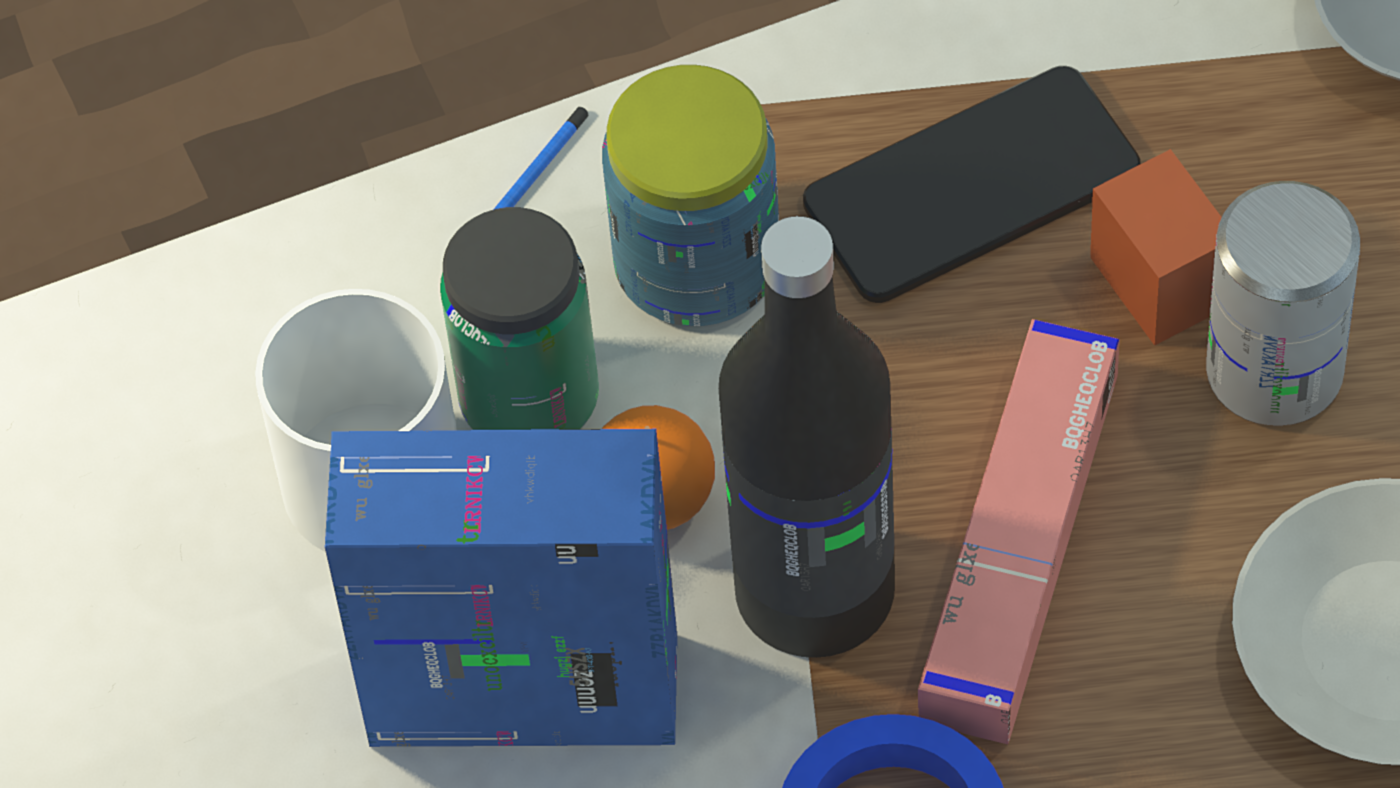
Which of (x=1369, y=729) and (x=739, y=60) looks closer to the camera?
(x=1369, y=729)

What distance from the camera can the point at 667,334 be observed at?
2.465m

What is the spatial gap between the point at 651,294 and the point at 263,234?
0.204 m

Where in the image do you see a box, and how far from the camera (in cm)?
(504, 586), 221.9 cm

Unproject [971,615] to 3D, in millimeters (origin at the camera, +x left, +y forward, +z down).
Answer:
(-126, 2338, 102)

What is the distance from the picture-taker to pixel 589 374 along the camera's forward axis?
2.409 m

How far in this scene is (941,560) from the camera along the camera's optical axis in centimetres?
239.3

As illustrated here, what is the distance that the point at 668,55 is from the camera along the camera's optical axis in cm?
366.0

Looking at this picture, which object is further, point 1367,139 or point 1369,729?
point 1367,139

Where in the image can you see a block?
[1156, 244]

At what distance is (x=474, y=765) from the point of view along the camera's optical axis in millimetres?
2350

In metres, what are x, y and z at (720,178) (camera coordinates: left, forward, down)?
(-0.010, 2.368, -0.101)

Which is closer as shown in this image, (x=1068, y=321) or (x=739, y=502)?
(x=739, y=502)

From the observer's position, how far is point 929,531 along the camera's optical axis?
7.879ft

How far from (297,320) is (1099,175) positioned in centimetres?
41.2

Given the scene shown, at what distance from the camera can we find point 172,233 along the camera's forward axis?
11.814 feet

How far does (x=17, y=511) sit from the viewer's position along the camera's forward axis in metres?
2.430

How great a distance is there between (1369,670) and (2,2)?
164.4 centimetres

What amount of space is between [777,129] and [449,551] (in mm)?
413
